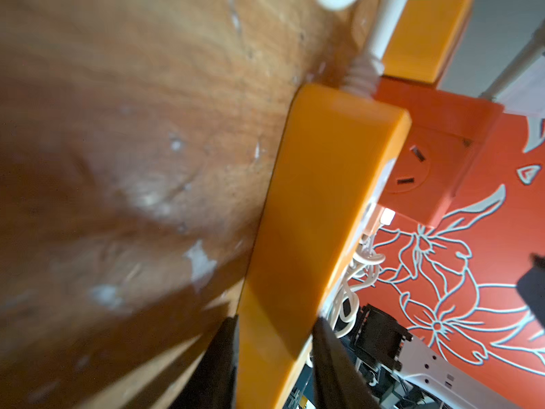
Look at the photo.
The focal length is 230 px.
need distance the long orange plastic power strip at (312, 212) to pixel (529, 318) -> 79.8 cm
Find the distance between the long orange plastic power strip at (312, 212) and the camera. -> 7.4 cm
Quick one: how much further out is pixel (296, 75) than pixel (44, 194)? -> 3.7 cm
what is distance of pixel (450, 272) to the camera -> 61.9 cm
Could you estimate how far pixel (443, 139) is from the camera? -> 11.5 cm
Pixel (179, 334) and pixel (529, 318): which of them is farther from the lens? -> pixel (529, 318)
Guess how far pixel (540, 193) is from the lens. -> 49.5 cm
